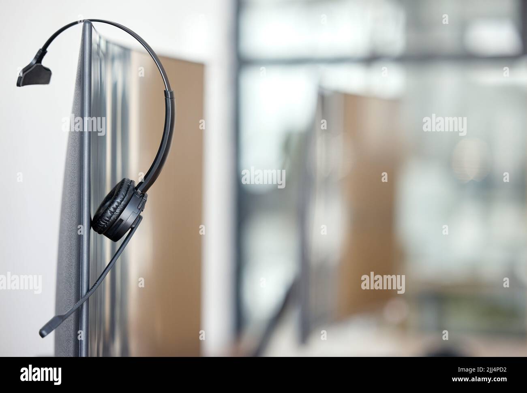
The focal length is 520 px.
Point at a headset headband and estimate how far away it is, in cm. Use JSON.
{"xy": [45, 77], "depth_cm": 54.4}
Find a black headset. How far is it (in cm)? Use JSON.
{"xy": [127, 190], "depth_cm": 48.5}
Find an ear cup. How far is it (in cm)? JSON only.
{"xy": [112, 205], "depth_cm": 48.0}
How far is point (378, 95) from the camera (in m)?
0.74
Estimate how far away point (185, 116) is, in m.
0.70
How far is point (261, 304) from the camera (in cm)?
78.9
